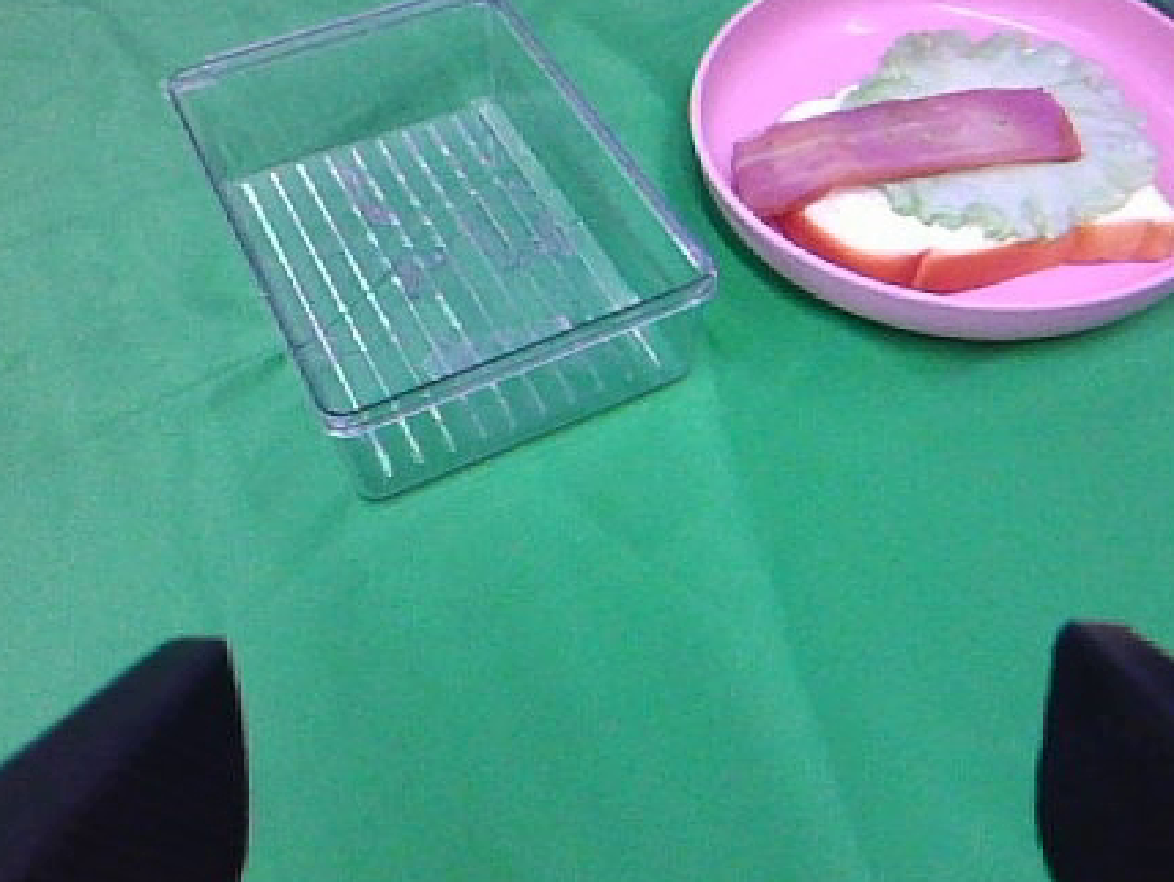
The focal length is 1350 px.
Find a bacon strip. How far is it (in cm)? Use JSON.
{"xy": [792, 162], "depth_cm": 50.4}
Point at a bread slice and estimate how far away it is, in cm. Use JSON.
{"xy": [852, 225], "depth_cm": 48.5}
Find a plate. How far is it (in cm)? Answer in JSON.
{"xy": [811, 34], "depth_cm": 57.2}
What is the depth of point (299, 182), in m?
0.536
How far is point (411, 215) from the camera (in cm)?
52.4
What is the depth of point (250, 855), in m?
0.361
